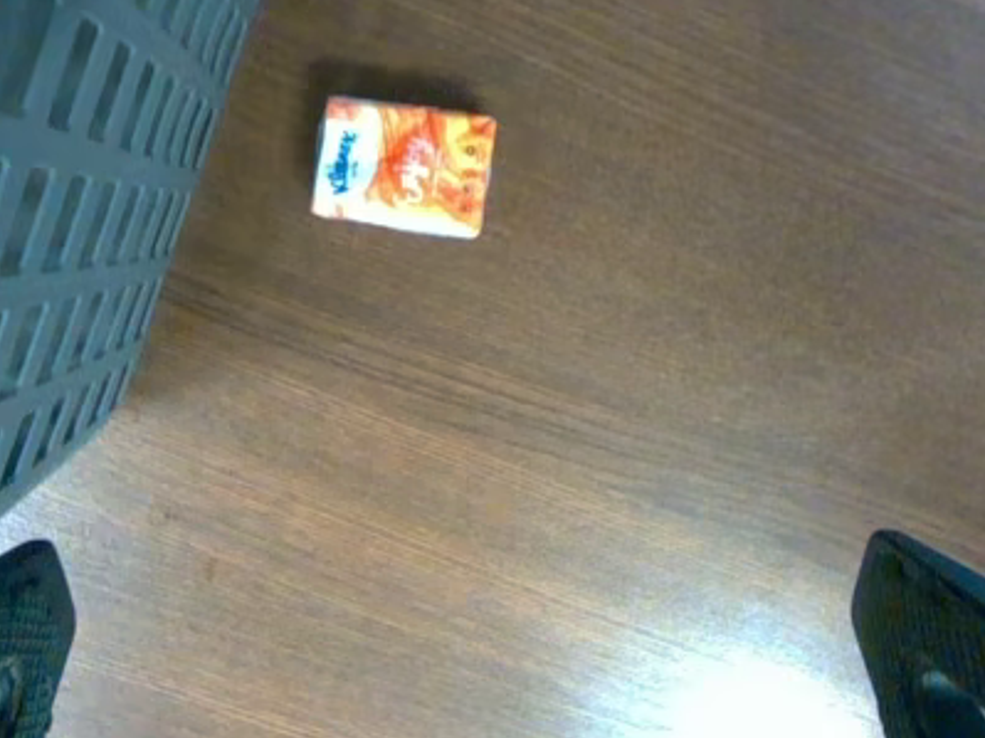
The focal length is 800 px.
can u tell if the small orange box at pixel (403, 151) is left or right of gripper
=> left
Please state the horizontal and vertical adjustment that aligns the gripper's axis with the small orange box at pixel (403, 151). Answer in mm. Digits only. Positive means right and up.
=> -28, -24
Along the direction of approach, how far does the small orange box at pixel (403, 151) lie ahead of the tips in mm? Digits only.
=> 270
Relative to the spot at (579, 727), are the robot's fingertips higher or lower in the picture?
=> higher
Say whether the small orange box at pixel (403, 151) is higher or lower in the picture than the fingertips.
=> higher
